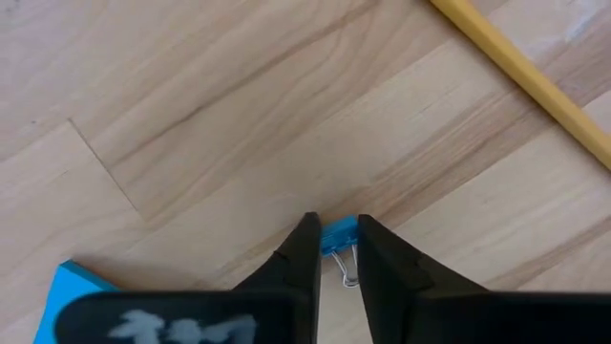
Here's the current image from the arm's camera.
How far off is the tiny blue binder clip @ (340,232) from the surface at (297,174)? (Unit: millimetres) 23 mm
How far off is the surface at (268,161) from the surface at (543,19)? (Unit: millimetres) 97 mm
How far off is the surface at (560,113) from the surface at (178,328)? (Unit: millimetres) 122 mm
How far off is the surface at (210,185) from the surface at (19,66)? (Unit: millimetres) 65 mm
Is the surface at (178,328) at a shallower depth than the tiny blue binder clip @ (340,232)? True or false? true
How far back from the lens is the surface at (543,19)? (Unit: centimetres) 9.6 cm
